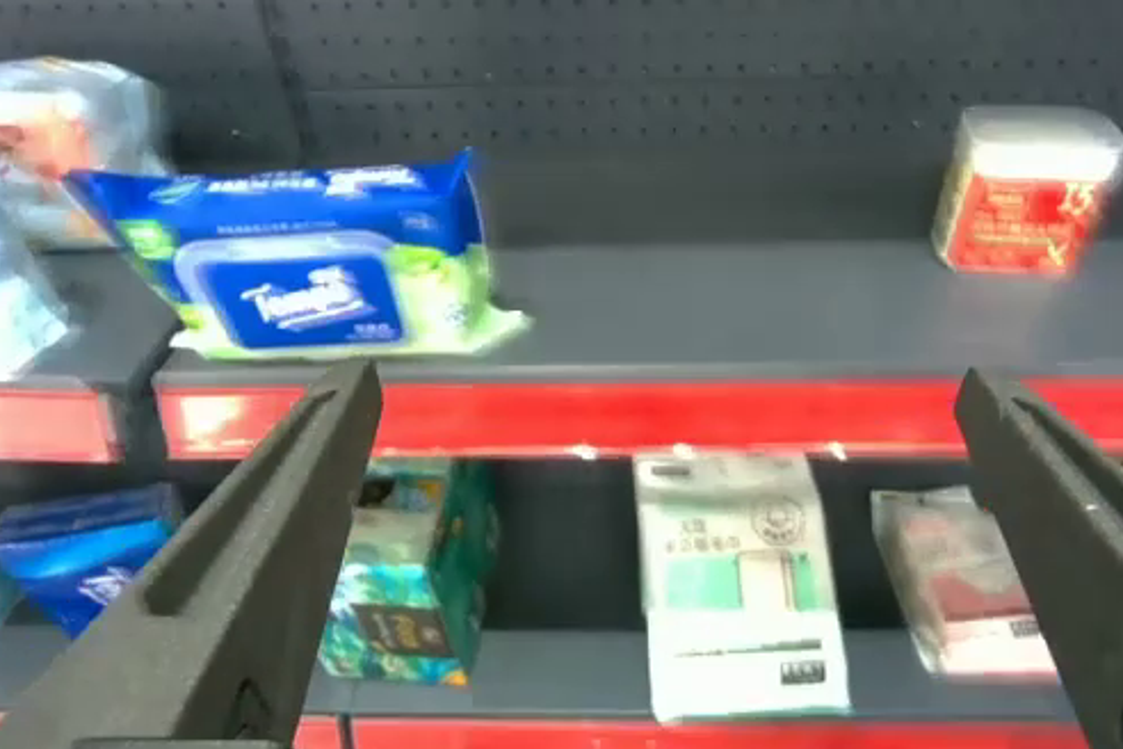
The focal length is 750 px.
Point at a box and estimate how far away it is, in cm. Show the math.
Position in the image: (747, 654)
Endpoints: (645, 592), (832, 578)
Size in pixels = √((832 − 645)² + (592 − 578)²) = 188 px
True size ≈ 17.7 cm
Depth = focal length × true size / size in pixels = 750 × 17.7 / 188 = 70.6 cm
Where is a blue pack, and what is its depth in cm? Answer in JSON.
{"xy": [311, 263], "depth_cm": 38.8}
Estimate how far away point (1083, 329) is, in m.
0.408
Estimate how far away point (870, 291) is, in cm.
46.1
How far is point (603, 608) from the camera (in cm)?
79.8
